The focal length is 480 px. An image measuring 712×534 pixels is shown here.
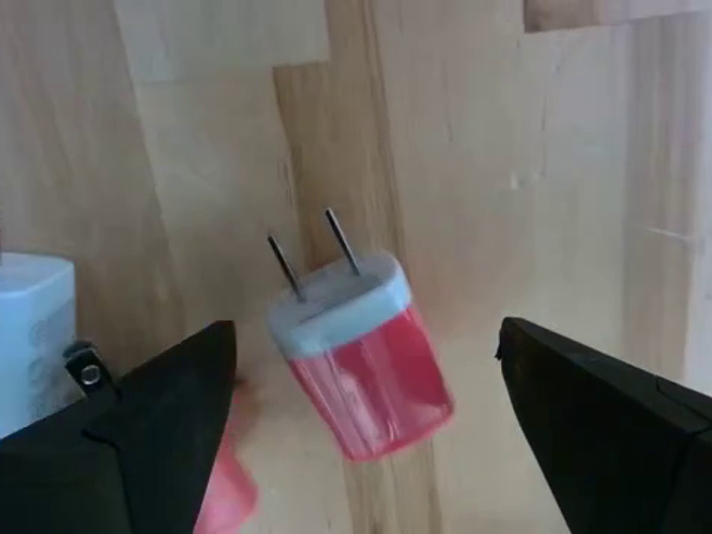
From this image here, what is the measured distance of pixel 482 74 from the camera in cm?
11.2

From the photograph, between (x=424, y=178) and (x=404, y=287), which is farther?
(x=424, y=178)

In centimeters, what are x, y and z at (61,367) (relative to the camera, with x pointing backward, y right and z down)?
(-10.3, -6.5, 2.2)

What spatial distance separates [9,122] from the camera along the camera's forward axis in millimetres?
103

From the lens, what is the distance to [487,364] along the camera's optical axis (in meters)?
0.13

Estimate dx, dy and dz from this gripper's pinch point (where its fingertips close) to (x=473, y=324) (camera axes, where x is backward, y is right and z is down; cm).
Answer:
(-2.1, 2.6, -0.3)

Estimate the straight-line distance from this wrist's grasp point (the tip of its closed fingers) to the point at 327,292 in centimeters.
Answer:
2.0

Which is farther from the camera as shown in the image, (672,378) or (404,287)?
(672,378)

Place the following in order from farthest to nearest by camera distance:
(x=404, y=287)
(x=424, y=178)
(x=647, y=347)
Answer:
(x=647, y=347) → (x=424, y=178) → (x=404, y=287)

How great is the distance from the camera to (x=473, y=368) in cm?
13.4

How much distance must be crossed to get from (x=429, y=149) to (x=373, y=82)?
0.02 m

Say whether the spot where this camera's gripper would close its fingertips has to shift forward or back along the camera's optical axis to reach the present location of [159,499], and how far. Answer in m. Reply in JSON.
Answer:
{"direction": "back", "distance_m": 0.042}

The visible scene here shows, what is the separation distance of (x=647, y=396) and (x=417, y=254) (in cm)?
6.3

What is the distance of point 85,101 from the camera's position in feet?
0.34

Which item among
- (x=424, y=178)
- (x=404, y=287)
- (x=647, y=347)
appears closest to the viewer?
(x=404, y=287)

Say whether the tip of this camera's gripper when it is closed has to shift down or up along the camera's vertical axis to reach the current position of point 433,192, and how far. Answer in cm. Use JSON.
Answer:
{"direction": "up", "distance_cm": 3.7}

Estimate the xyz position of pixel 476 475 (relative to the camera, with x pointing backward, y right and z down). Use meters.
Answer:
(-0.145, 0.036, 0.062)

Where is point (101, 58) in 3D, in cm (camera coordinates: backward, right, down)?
(-10.2, -5.6, -4.6)

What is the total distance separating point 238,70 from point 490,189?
6.5cm

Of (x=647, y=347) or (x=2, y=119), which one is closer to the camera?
(x=2, y=119)

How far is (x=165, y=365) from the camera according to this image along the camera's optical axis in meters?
0.08

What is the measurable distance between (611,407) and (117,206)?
10.8cm

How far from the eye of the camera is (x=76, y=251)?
113 millimetres

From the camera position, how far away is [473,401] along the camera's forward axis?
13.7 centimetres

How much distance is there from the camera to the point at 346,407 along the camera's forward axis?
0.316 ft

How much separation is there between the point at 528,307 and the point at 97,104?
0.12 metres

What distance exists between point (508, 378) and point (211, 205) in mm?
78
